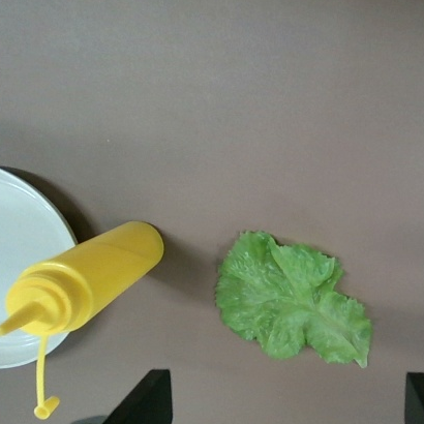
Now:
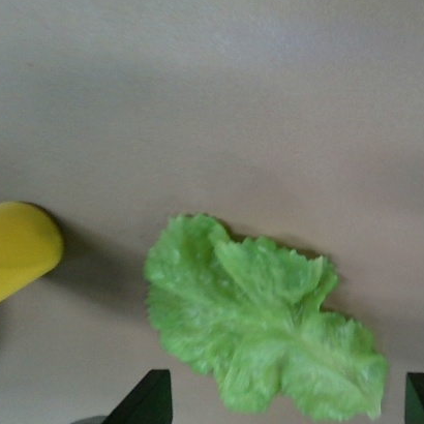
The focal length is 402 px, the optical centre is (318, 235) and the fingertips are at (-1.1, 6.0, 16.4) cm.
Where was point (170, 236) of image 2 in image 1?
[241, 243]
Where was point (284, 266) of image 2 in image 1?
[315, 261]
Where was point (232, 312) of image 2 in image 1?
[274, 294]
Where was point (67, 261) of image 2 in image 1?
[164, 262]
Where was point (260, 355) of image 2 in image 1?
[294, 319]
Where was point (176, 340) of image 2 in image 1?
[235, 314]
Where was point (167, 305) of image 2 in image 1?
[230, 291]
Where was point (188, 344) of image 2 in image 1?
[243, 317]
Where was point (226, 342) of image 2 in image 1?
[268, 316]
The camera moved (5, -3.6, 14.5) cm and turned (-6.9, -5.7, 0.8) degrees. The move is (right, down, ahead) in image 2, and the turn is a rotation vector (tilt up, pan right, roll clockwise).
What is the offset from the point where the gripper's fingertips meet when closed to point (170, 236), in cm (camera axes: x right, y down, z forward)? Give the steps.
In image 1: (241, 243)
Lens distortion: small
Corrected for the turn = (241, 243) rotated by (6.9, 5.7, -0.8) degrees = (281, 195)
Disparity in x = 281 − 170 = 111 px
Pixels from centre = 281 − 318 = -37 px
Depth = (focal length × move right − pixels from centre × move ahead) ÷ disparity = (402 × 5 − (-37) × 14.5) ÷ 111 = (2010 − (-536.5)) ÷ 111 = 2546.5 ÷ 111 = 22.9 cm
Right of the camera = (x − centre x) × depth ÷ focal length = (170 − 318) × 22.9 ÷ 402 = -8.4 cm
Down from the camera = (y − centre y) × depth ÷ focal length = (236 − 235) × 22.9 ÷ 402 = 0.1 cm
Offset = (right, down, depth) − fingertips = (-8.4, 0.1, 22.9) − (-1.1, 6.0, 16.4) = (-7.3, -5.9, 6.5) cm
Between the fingers? no
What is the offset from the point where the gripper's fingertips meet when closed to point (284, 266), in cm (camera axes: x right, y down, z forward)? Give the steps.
In image 1: (315, 261)
Lens distortion: small
Corrected for the turn = (315, 261) rotated by (6.9, 5.7, -0.8) degrees = (355, 212)
Disparity in x = 355 − 284 = 71 px
Pixels from centre = 355 − 318 = 37 px
Depth = (focal length × move right − pixels from centre × move ahead) ÷ disparity = (402 × 5 − 37 × 14.5) ÷ 71 = (2010 − 536.5) ÷ 71 = 1473.5 ÷ 71 = 20.8 cm
Right of the camera = (x − centre x) × depth ÷ focal length = (284 − 318) × 20.8 ÷ 402 = -1.8 cm
Down from the camera = (y − centre y) × depth ÷ focal length = (266 − 235) × 20.8 ÷ 402 = 1.6 cm
Offset = (right, down, depth) − fingertips = (-1.8, 1.6, 20.8) − (-1.1, 6.0, 16.4) = (-0.7, -4.4, 4.4) cm
Between the fingers? no
